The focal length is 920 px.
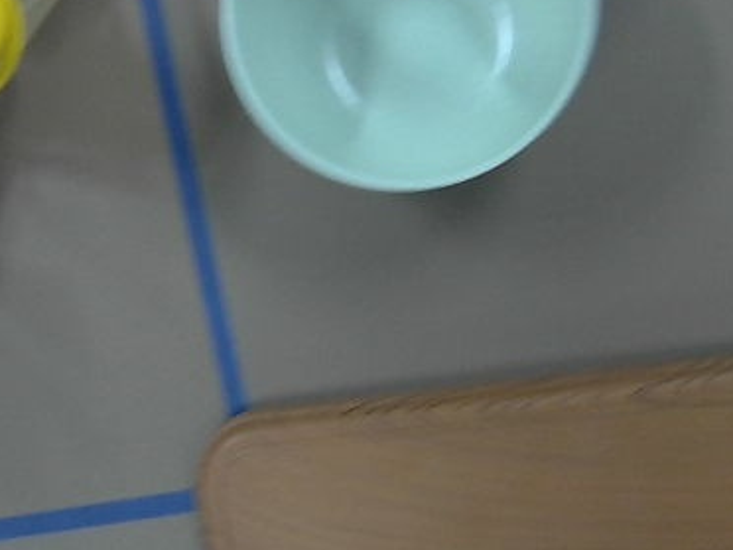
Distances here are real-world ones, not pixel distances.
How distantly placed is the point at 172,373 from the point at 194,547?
0.075 meters

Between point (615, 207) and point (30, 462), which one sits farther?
point (30, 462)

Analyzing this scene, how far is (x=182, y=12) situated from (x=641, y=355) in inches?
9.51

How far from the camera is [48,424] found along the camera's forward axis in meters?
0.411

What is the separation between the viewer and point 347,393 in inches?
15.32

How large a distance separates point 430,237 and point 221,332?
0.099 m

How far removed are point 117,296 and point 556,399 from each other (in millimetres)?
193

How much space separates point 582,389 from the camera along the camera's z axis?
364 mm

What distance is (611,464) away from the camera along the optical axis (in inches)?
14.07

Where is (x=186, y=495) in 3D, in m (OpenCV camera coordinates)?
(-0.079, 0.096, 0.401)

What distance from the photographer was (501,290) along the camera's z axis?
0.378 metres

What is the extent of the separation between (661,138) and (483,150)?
7.8 centimetres

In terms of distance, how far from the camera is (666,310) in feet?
1.207

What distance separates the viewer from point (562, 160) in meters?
0.373

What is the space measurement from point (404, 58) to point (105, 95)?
136 millimetres

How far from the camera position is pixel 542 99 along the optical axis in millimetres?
331

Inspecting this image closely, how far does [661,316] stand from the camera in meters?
0.368

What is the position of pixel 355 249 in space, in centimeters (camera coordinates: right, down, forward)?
(-0.5, -1.1, 38.7)

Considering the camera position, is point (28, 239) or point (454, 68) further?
point (28, 239)

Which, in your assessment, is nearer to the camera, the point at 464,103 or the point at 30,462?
the point at 464,103

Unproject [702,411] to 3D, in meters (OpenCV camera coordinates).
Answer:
(0.125, 0.050, 0.353)
